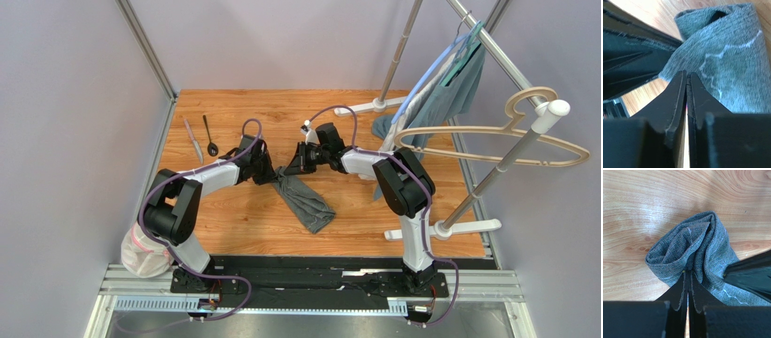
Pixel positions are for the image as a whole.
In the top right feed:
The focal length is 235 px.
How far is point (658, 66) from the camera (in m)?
0.18
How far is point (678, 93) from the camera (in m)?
0.10
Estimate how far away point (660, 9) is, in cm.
26.4
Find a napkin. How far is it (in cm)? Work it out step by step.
Position in the image: (732, 66)
Endpoints: (662, 69), (767, 57)
Apparent size = sqrt((767 - 662)**2 + (69 - 57)**2) = 106 px
True size ~ 6.7 cm
Depth = focal length * true size / apparent size = 235 * 6.7 / 106 = 14.9 cm
